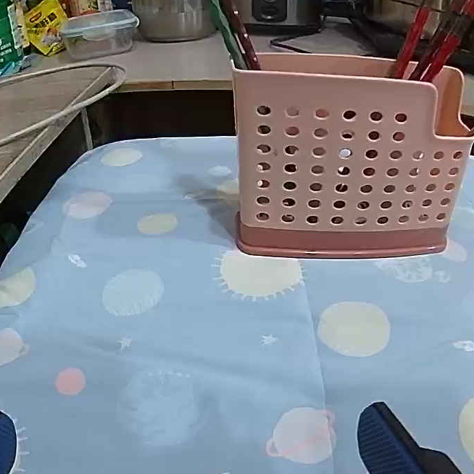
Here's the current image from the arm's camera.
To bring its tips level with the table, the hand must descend 10.4 centimeters.
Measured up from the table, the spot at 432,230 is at 1.9 centimeters.
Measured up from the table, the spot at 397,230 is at 2.2 centimeters.
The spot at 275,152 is 8.5 centimeters above the table.
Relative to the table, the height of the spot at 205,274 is 0.0 centimeters.
